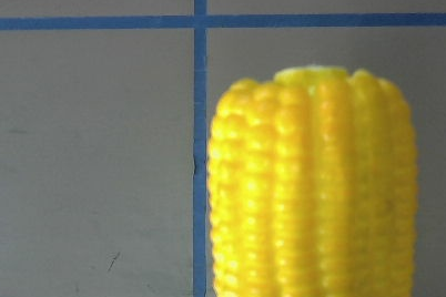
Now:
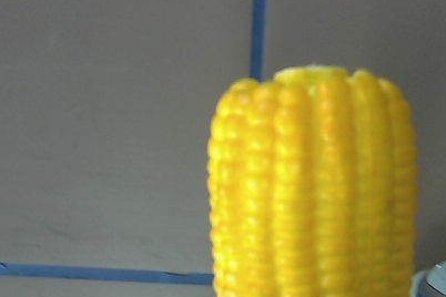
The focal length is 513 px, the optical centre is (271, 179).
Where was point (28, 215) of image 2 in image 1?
hidden
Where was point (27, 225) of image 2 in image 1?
hidden
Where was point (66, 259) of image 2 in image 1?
out of view
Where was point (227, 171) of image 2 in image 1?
moved
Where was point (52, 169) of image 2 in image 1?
hidden
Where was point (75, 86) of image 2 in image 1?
hidden
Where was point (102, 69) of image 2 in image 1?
hidden
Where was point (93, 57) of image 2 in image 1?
hidden
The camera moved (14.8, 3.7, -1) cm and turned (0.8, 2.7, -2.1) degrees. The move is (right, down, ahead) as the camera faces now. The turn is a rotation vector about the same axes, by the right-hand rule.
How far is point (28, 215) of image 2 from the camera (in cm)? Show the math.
Match in image 1: hidden, so can't triangulate
Estimated depth ≈ 41.4 cm
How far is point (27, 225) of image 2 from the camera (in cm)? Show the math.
Match in image 1: hidden, so can't triangulate
Estimated depth ≈ 41.4 cm
